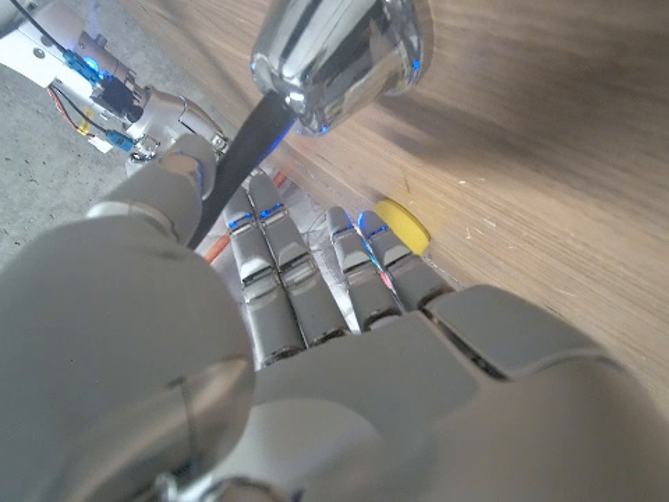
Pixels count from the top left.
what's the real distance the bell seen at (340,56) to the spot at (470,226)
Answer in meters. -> 0.159 meters.
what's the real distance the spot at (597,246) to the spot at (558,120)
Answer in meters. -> 0.068 meters.
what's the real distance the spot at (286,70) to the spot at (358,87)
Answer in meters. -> 0.029 meters.
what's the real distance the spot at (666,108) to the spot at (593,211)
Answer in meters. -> 0.055 meters.
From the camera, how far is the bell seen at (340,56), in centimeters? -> 11.6 centimeters.
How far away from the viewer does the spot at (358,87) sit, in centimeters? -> 12.5 centimeters.
